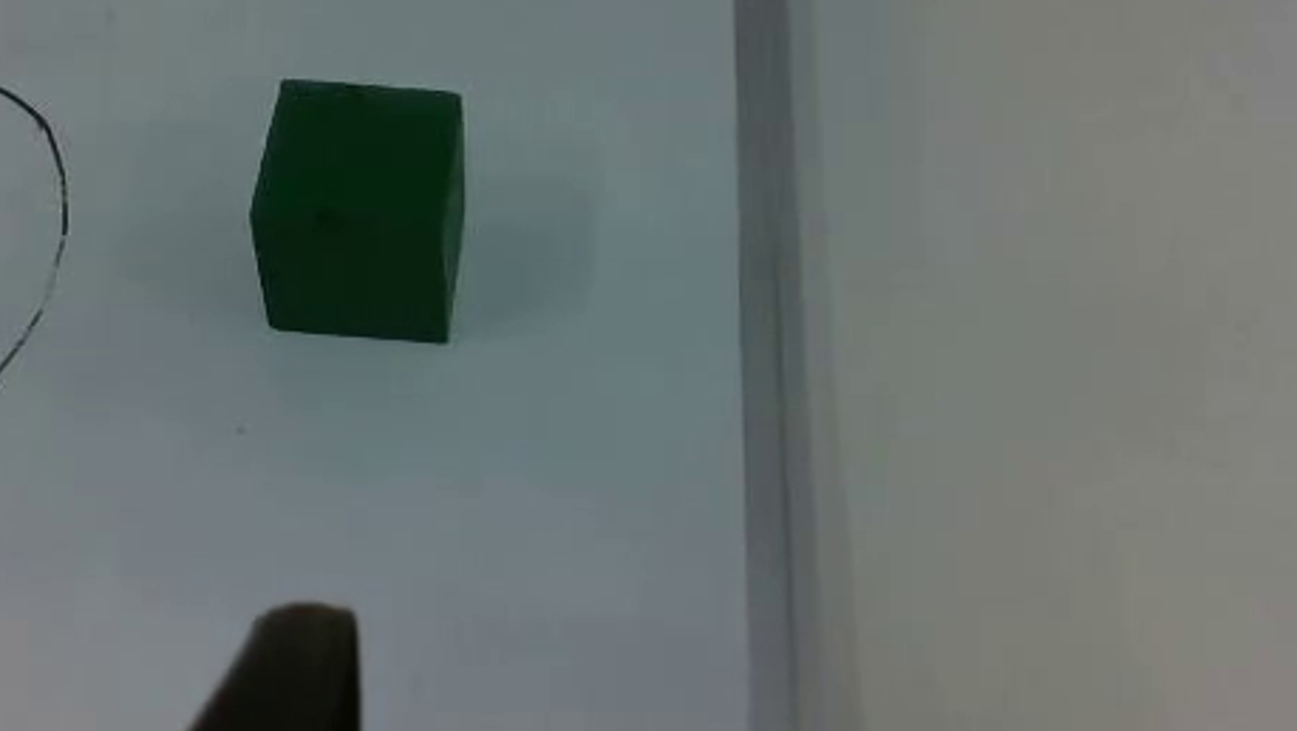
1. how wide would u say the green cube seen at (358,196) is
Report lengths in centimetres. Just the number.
5.4
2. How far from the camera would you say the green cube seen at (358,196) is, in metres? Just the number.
0.435
